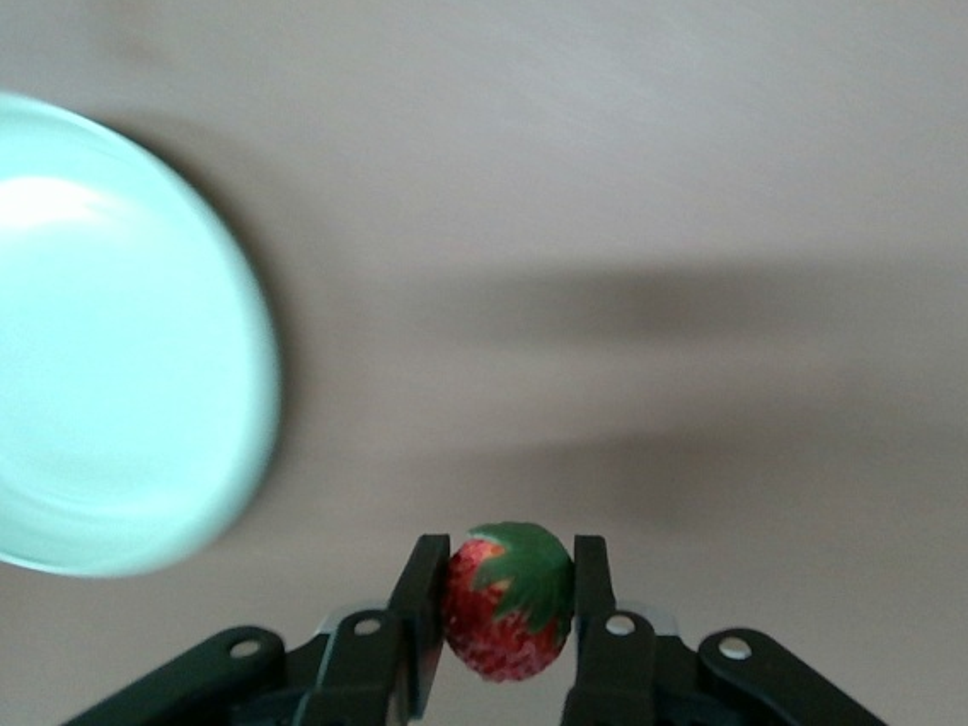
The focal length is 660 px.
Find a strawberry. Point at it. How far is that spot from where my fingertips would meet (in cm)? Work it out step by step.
Where the fingertips would meet: at (509, 574), depth ≈ 16.4 cm
Strawberry: at (507, 604), depth ≈ 13.6 cm
Ahead = object depth - fingertip depth = 13.6 - 16.4 = -2.8 cm
Right of the fingertips ≈ 0.1 cm
Down from the fingertips ≈ -0.4 cm
Total distance = √(ahead² + right² + down²) = √((-2.8)² + 0.1² + (-0.4)²) = 2.8 cm
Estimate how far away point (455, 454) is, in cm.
27.7
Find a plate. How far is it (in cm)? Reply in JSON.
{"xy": [120, 360], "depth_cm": 28.1}
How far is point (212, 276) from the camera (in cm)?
26.0
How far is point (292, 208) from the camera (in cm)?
26.3
